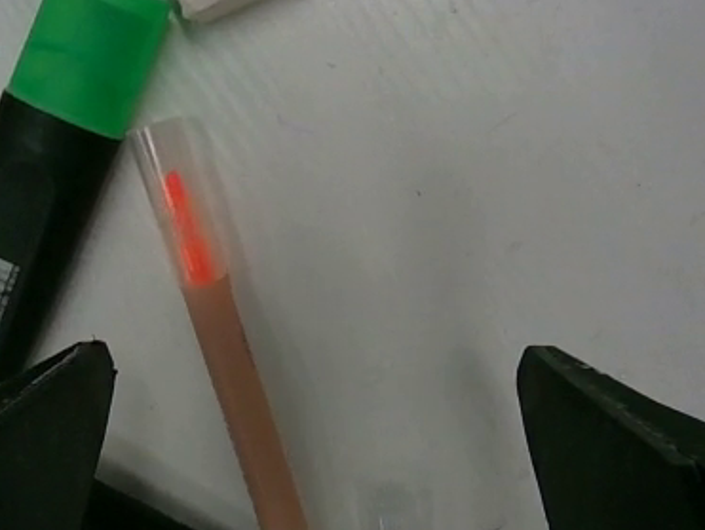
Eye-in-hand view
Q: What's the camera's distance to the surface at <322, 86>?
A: 173 millimeters
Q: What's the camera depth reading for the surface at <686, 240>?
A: 186 millimeters
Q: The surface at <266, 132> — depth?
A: 174 millimeters
